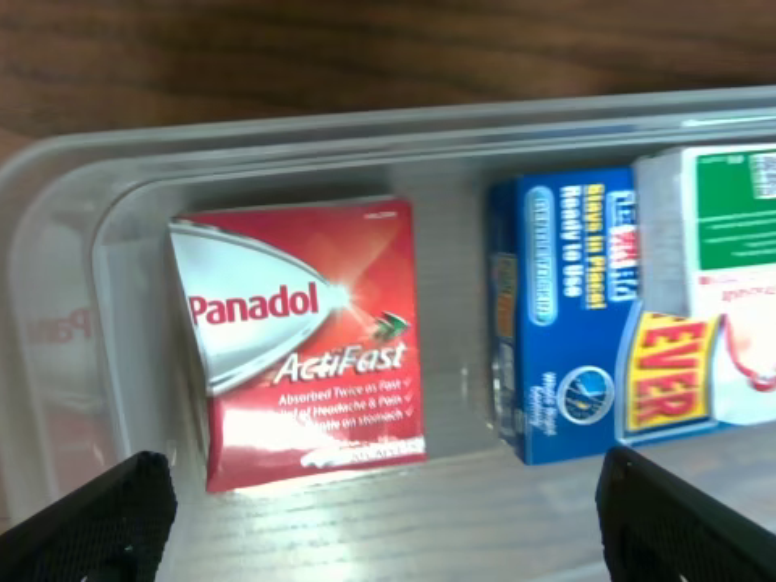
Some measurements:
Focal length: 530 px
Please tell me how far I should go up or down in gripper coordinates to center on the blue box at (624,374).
The TCP, moving up or down in the gripper's frame to center on the blue box at (624,374), needs to go 3.6 centimeters down.
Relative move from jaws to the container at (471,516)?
Travel 4.3 centimeters right, 11.0 centimeters down and 8.6 centimeters forward.
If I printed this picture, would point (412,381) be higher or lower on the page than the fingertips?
Point (412,381) is higher in the picture.
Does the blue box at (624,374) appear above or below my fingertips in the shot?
The blue box at (624,374) appears above the fingertips in the shot.
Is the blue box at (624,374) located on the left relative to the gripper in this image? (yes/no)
no
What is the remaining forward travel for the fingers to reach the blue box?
8.4 centimeters.
